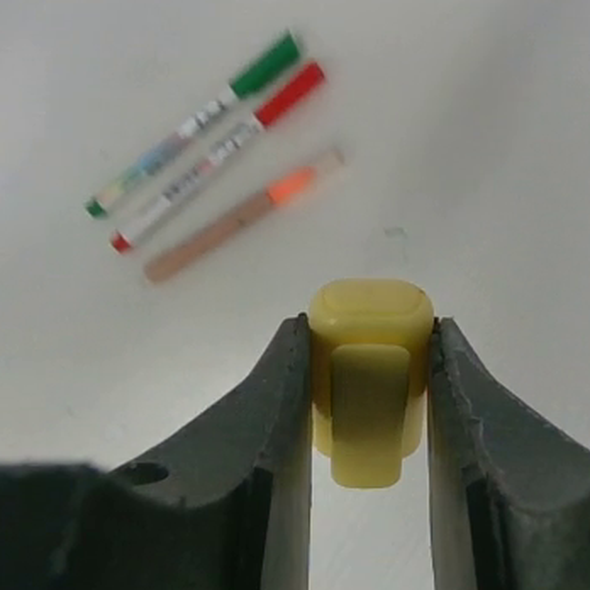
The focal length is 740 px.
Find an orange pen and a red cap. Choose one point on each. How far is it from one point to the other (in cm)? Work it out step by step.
Orange pen: at (177, 256), depth ≈ 37.0 cm
Red cap: at (307, 78), depth ≈ 37.1 cm
Difference in the image plane ≈ 11.1 cm
Depth difference = 37.1 - 37.0 = 0.1 cm
Straight-line distance = sqrt(difference in the image plane^2 + depth difference^2) = sqrt(11.1^2 + 0.1^2) = 11.1 cm
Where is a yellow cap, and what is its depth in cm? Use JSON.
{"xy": [372, 314], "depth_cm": 13.3}
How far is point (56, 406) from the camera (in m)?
0.38
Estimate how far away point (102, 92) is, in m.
0.40
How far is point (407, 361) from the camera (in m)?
0.13
